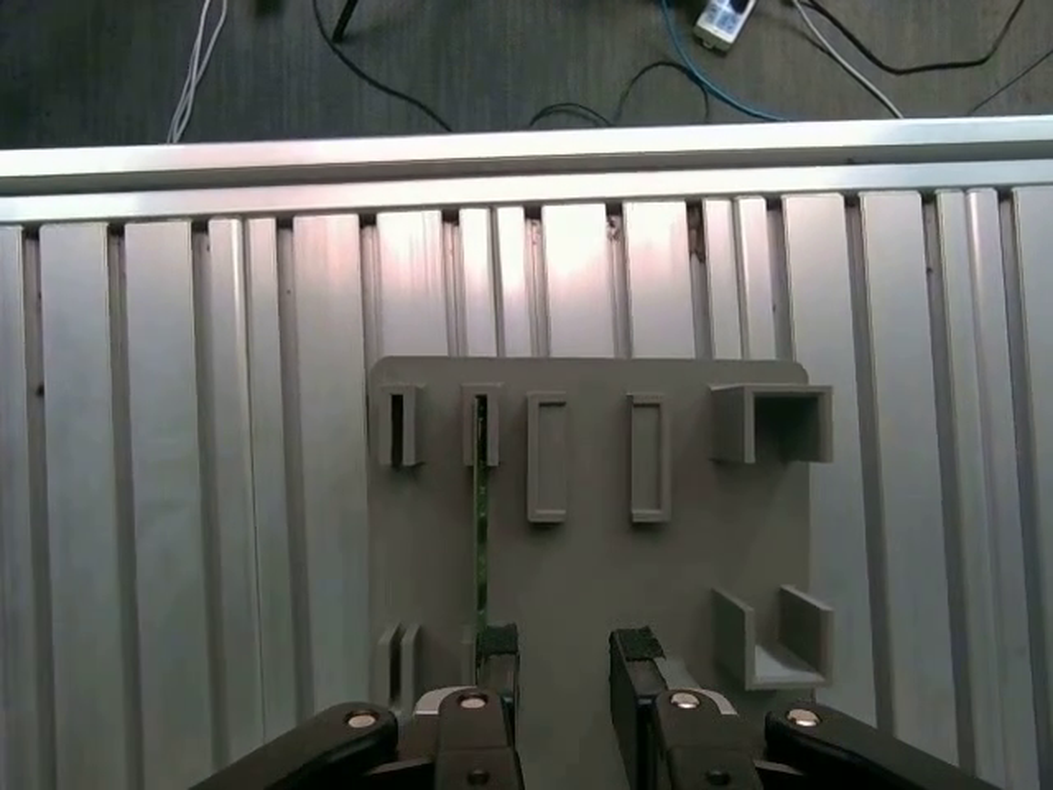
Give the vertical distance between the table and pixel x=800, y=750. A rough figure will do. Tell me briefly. Pixel x=800, y=750 is 8 inches above the table.
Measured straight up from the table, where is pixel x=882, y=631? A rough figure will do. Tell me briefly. Pixel x=882, y=631 is 0 inches above the table.
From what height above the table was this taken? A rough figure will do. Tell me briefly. The camera is 12 inches above the table.
